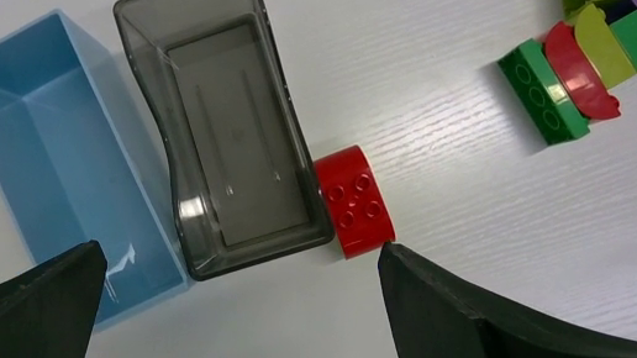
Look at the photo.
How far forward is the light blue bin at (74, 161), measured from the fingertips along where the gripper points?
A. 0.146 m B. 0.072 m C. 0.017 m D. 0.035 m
A
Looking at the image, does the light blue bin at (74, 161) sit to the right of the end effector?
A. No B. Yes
A
